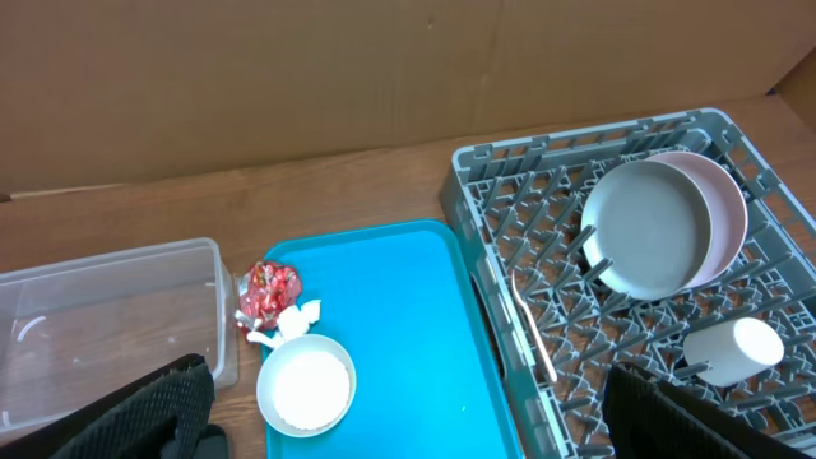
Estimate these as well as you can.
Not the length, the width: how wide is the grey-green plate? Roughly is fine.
144 mm.
